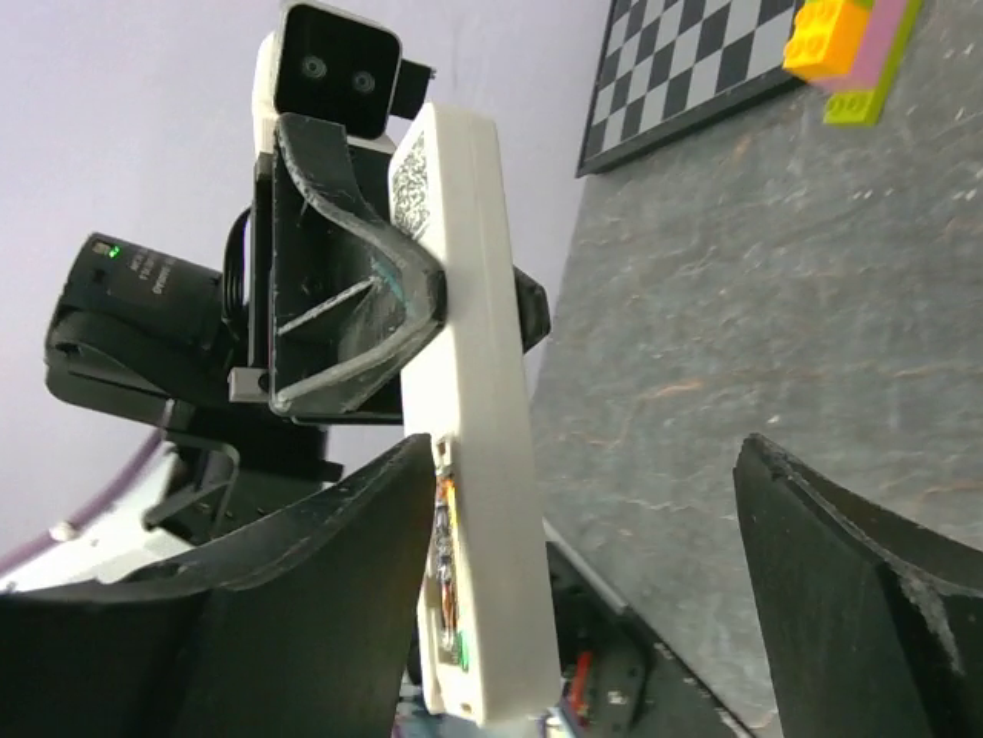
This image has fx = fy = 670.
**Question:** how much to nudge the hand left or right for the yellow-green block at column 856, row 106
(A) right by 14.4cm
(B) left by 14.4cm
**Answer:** A

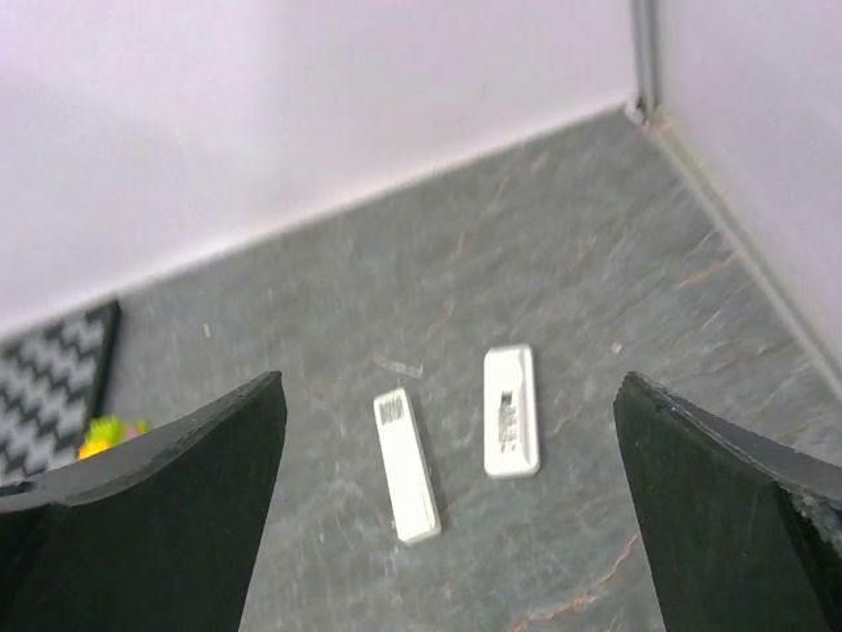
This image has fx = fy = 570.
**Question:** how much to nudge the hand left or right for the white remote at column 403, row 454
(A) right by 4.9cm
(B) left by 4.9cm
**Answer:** B

